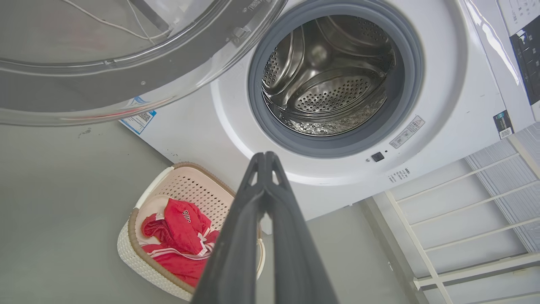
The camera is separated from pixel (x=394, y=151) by 0.483 m.
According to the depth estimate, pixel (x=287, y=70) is 0.742 m from the camera.
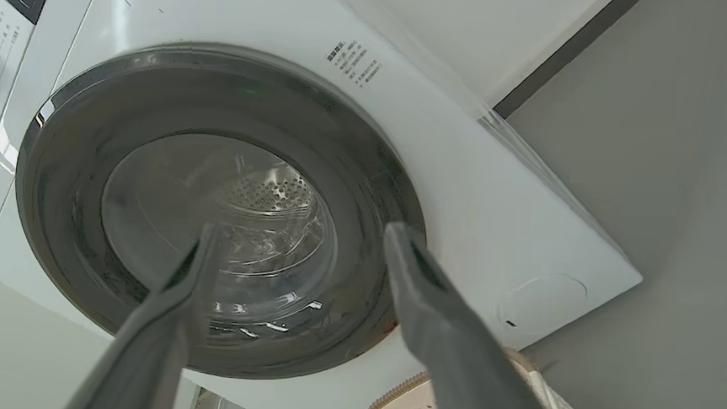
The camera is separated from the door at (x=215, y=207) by 0.546 m.
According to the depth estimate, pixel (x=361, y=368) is 0.662 m from the camera.
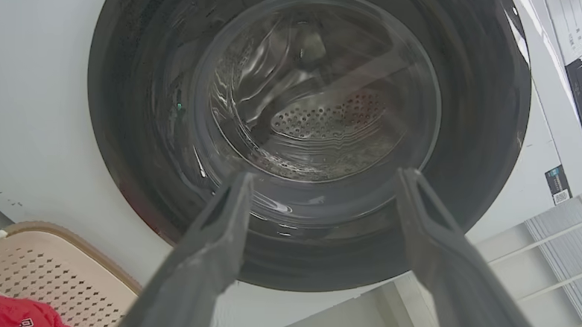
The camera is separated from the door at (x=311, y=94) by 0.483 m.
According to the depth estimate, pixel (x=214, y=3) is 0.381 m from the camera.
